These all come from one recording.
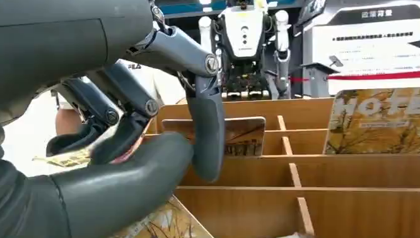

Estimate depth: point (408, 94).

Approx. 0.116 metres.

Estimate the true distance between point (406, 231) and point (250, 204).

Approx. 0.069 metres.

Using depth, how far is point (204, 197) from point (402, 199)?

Approx. 0.087 metres.

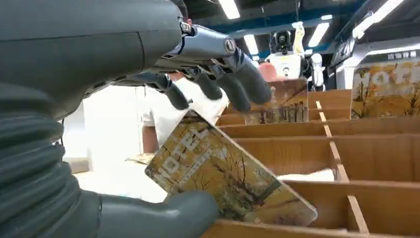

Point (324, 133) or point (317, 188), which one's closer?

Point (317, 188).

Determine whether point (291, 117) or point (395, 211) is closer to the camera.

Point (395, 211).

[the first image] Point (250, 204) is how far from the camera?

Approx. 0.129 metres.

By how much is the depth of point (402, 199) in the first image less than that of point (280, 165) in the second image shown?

0.027 metres.

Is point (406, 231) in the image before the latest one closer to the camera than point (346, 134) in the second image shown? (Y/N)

Y.

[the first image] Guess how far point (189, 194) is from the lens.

Approx. 0.134 metres.

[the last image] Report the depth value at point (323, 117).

Approx. 0.158 metres.

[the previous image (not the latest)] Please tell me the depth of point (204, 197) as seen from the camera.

Approx. 0.133 metres.

